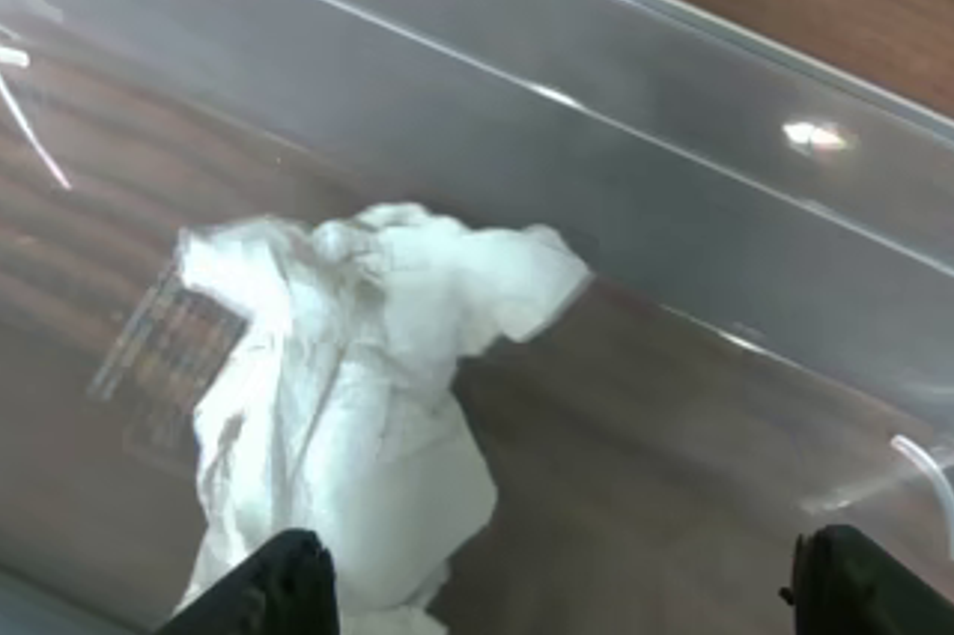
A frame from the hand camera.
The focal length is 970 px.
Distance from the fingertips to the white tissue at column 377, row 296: 4.9 inches.
